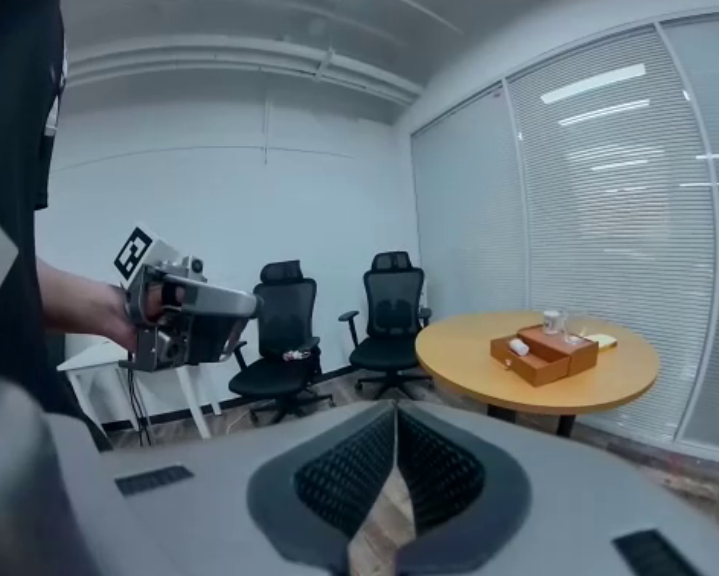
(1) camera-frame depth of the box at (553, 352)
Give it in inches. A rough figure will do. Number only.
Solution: 20
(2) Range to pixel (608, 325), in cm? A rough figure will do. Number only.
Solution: 69
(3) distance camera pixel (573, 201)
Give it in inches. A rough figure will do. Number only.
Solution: 35
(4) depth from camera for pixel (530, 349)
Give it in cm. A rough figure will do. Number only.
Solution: 61
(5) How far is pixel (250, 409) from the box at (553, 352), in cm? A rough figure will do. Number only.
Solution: 190
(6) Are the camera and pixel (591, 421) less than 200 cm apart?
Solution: yes
